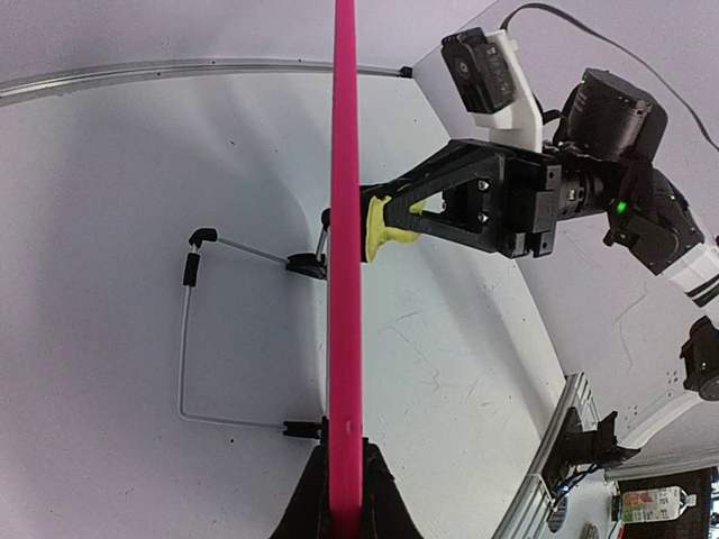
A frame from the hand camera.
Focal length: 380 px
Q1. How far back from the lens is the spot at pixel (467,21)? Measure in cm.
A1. Close to 61.9 cm.

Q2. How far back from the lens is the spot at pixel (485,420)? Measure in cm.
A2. Close to 48.4 cm.

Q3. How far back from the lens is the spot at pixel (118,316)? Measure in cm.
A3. Close to 25.4 cm.

